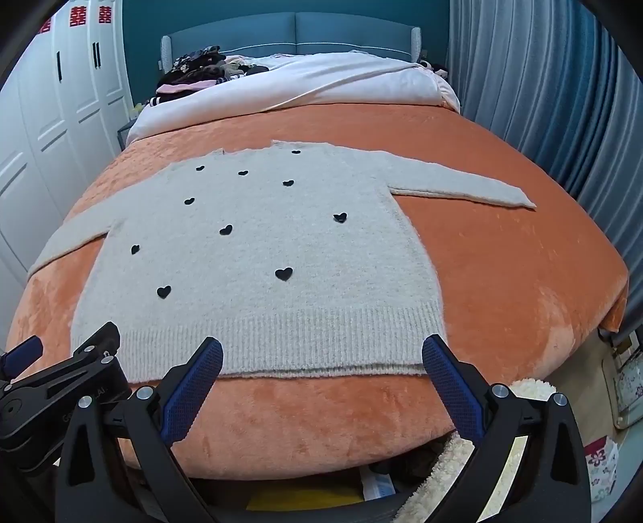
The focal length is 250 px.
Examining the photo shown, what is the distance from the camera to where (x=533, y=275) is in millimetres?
304

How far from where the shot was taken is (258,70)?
0.874m

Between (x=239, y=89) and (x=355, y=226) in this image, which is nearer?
(x=355, y=226)

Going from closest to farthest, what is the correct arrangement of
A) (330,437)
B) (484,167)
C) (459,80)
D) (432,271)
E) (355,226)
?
1. (330,437)
2. (432,271)
3. (355,226)
4. (484,167)
5. (459,80)

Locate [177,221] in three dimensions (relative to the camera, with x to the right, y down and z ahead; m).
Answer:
(-0.223, -0.075, 0.331)

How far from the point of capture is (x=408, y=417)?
18.6 cm

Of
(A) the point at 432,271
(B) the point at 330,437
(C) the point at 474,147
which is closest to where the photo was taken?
(B) the point at 330,437

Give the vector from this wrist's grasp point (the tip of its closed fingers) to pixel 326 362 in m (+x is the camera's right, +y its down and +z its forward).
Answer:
(0.002, 0.042, 0.077)

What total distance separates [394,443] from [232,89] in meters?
1.130

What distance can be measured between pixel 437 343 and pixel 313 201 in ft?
0.991

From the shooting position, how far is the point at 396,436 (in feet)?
0.586

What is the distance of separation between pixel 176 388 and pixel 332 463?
164 mm

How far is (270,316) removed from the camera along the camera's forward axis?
0.233m

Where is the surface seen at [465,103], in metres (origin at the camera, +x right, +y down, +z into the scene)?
(1.172, -1.379, 1.464)

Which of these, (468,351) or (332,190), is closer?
(468,351)

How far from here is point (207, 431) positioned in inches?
6.74

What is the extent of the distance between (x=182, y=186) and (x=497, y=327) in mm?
560

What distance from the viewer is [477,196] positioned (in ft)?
1.391

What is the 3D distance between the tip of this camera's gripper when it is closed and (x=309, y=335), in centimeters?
9.6

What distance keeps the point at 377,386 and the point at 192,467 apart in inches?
7.43

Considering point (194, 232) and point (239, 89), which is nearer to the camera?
point (194, 232)

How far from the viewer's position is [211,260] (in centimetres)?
27.8

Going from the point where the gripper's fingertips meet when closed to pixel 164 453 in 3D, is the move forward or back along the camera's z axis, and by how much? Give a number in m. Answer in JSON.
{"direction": "back", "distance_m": 0.088}

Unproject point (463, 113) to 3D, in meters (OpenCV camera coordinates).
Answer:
(1.162, -1.296, 1.519)

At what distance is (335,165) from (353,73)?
35.20 inches

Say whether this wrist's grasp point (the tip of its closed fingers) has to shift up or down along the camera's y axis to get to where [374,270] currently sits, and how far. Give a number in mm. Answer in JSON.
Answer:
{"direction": "up", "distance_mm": 37}

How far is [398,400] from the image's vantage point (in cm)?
19.7
